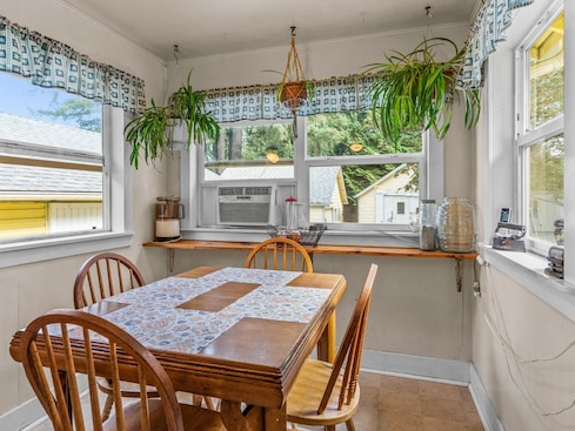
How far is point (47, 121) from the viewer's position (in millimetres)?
2259

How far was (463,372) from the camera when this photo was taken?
2450 mm

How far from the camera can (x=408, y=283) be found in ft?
8.40

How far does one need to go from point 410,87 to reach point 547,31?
62 cm

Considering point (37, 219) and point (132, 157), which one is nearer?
point (37, 219)

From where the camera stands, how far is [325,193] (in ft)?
9.26

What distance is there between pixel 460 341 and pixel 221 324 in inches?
74.9

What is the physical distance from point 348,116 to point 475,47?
102cm

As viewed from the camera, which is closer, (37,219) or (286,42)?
(37,219)

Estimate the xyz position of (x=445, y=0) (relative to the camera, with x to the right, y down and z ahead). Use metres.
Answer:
(0.93, -1.27, 2.17)

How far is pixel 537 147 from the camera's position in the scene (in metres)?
1.72

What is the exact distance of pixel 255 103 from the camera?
2784mm

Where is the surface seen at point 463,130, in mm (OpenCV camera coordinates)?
(1165, -560, 2450)

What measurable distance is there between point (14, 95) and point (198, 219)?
4.90 feet

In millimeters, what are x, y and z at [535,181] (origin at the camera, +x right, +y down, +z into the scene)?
(1182, -163, 1769)

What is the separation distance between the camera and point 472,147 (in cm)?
244

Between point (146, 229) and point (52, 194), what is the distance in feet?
2.52

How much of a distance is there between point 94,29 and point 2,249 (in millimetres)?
1501

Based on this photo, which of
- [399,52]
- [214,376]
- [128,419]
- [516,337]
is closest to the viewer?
[214,376]

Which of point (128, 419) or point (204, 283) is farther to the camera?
point (204, 283)

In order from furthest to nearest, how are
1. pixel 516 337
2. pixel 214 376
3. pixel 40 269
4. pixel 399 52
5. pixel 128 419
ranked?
1. pixel 399 52
2. pixel 40 269
3. pixel 516 337
4. pixel 128 419
5. pixel 214 376

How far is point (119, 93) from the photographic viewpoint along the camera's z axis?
255cm

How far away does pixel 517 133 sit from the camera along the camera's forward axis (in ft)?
6.31
